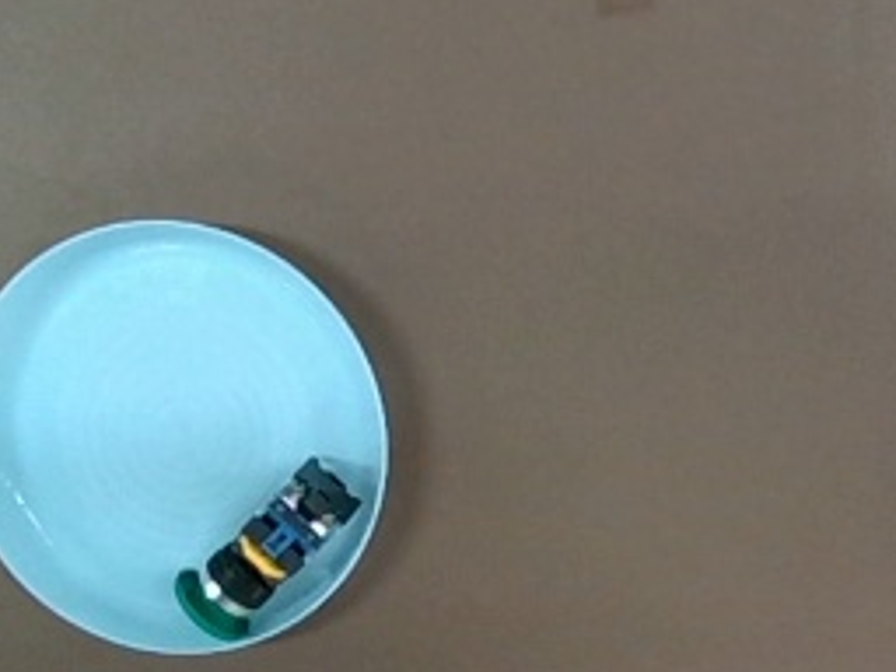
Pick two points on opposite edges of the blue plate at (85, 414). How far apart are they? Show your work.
Real size ≈ 18.3 cm
Edges: (173, 222), (173, 652)
Size in the image = 652 - 222 = 430 px
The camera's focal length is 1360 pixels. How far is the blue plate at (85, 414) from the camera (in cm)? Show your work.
Depth = focal length · real size / size in the image = 1360 · 18.3 / 430 = 57.9 cm
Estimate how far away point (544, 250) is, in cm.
56.3
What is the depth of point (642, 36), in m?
0.546
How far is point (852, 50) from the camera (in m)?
0.543
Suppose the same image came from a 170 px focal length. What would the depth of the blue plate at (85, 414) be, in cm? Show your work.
Depth = focal length · real size / size in the image = 170 · 18.3 / 430 = 7.2 cm
